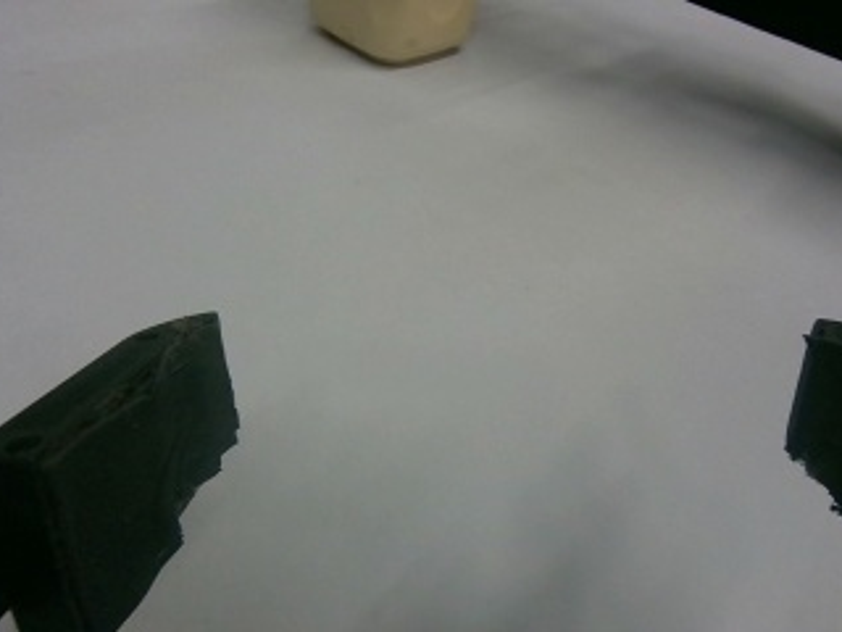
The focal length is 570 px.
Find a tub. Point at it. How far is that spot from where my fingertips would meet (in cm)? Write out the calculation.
Where the fingertips would meet: pixel (504, 354), depth ≈ 11.4 cm
Tub: pixel (393, 27), depth ≈ 31.7 cm
Forward = object depth - fingertip depth = 31.7 - 11.4 = 20.3 cm
Right of the fingertips ≈ -4.4 cm
Down from the fingertips ≈ -16.9 cm
Straight-line distance = √(forward² + right² + down²) = √(20.3² + (-4.4)² + (-16.9)²) = 26.8 cm
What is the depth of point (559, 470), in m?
0.169
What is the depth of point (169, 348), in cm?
7.6
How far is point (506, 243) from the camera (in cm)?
24.0
